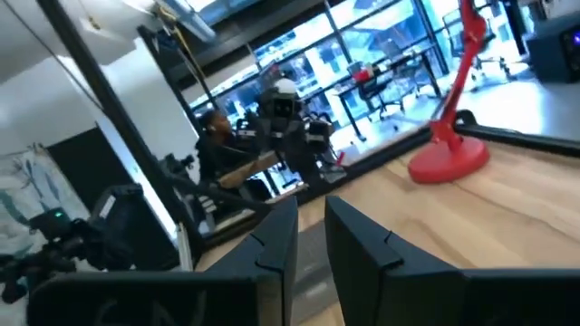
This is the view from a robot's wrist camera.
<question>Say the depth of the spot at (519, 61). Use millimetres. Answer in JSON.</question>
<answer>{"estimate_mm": 3735}</answer>
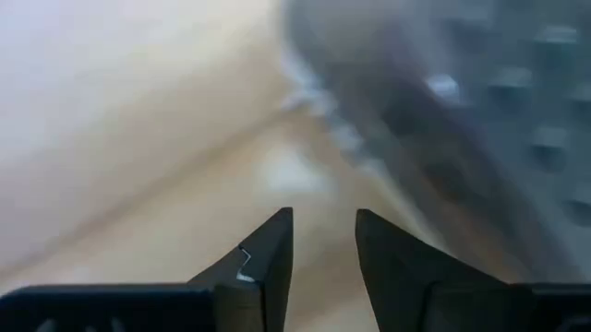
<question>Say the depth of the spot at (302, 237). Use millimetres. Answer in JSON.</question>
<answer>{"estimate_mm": 124}</answer>
